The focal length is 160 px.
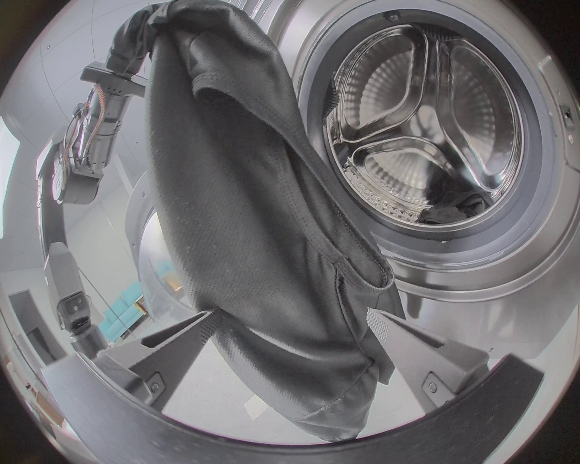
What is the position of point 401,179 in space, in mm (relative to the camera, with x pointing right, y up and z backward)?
(349, 164, -422)

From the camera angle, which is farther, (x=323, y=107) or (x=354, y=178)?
(x=354, y=178)

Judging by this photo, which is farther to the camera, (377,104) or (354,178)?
(354,178)

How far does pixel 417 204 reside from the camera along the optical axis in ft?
1.37

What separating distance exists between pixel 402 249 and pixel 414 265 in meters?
0.03

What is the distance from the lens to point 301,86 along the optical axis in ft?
0.52

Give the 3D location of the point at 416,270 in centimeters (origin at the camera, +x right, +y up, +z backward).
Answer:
(21.1, -6.5, -21.7)

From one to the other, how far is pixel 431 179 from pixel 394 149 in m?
0.15

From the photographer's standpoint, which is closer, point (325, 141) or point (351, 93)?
point (325, 141)

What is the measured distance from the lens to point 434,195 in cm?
37.2

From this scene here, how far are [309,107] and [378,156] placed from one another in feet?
1.13

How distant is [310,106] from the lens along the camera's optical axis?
0.18 meters

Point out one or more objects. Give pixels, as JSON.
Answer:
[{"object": "hanging cloth", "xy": [259, 242]}, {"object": "drum", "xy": [422, 120]}]

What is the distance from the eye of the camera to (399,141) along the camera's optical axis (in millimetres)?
326

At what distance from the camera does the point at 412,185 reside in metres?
0.41

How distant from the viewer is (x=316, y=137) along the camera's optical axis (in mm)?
230

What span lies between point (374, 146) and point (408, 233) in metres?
0.30

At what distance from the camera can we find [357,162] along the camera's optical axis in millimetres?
470
